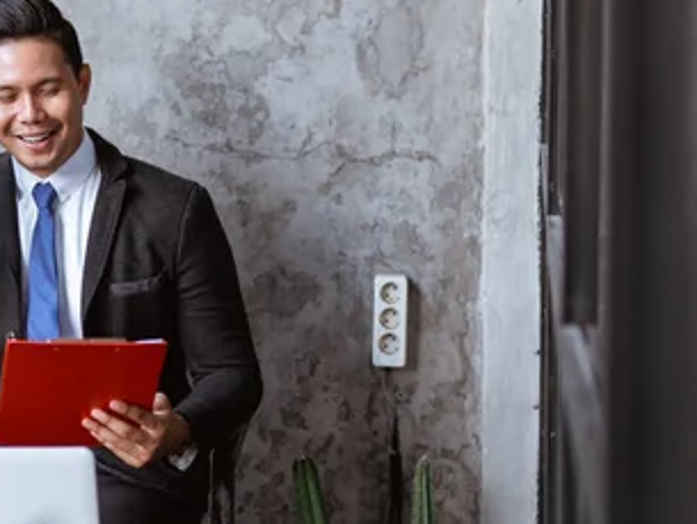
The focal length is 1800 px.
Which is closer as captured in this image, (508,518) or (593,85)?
(593,85)

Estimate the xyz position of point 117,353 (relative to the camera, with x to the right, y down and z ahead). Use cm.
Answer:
(-32, 13, 249)

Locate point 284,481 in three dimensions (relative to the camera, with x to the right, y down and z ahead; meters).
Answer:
(-0.13, 0.45, 3.72)

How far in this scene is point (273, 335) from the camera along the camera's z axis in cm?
367

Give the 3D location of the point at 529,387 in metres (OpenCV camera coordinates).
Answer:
(0.36, 0.25, 3.63)

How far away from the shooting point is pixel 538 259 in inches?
139

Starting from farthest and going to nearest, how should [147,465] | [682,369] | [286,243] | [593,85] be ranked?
[286,243] → [147,465] → [593,85] → [682,369]

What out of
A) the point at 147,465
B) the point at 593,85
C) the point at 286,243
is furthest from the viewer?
the point at 286,243

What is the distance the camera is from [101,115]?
3560mm

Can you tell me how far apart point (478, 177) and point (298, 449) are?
0.67m

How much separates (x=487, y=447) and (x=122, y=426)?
1.17 metres

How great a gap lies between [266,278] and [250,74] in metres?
0.41

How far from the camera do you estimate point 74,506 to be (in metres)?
2.13

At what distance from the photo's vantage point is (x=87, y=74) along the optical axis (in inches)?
128

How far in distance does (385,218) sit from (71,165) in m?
0.72

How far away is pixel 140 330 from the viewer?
3195 mm

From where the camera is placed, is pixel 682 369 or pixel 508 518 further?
pixel 508 518

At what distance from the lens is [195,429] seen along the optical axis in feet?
9.98

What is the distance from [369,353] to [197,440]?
0.72 meters

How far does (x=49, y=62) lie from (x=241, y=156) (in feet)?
1.85

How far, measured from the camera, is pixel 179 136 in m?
3.58

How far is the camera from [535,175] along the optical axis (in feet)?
11.6

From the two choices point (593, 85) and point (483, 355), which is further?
point (483, 355)
